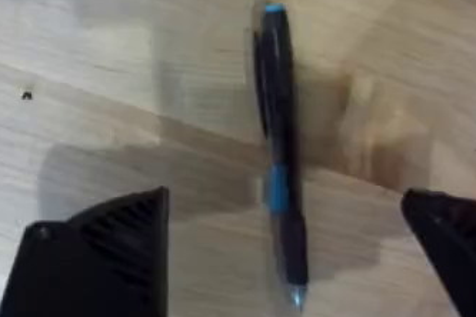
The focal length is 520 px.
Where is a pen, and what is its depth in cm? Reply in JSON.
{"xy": [275, 63], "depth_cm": 21.8}
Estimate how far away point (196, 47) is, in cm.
22.3
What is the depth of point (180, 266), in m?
0.248
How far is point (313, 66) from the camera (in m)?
0.233
